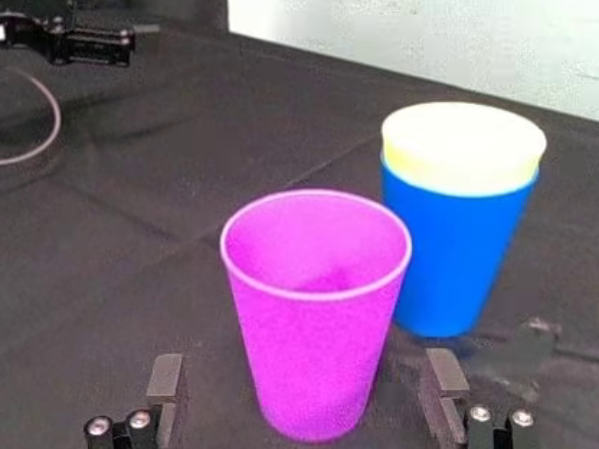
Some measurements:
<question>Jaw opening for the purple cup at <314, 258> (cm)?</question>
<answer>Roughly 5.3 centimeters</answer>
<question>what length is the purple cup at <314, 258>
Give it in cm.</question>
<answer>Roughly 9.2 centimeters</answer>
